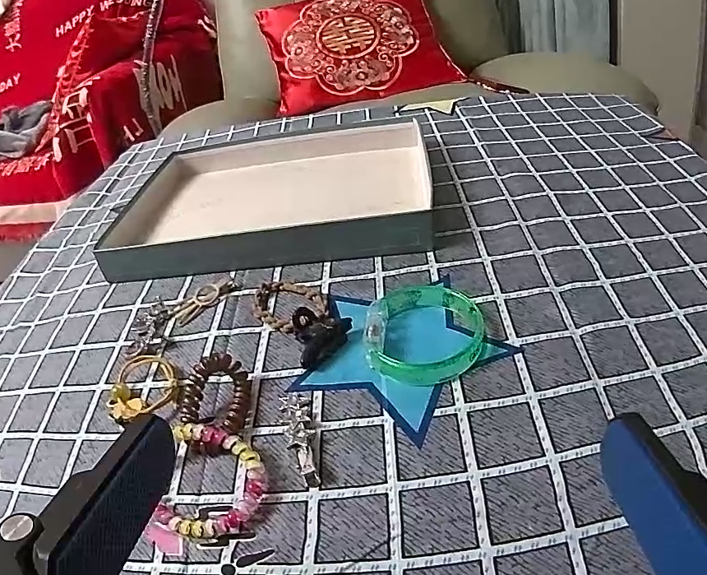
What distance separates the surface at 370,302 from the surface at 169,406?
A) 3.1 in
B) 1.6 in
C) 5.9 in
C

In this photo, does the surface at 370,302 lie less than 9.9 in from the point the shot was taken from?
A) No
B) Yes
A

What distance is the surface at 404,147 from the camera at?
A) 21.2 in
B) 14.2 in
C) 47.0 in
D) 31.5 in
A

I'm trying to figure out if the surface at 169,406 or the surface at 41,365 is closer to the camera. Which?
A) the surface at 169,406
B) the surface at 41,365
A

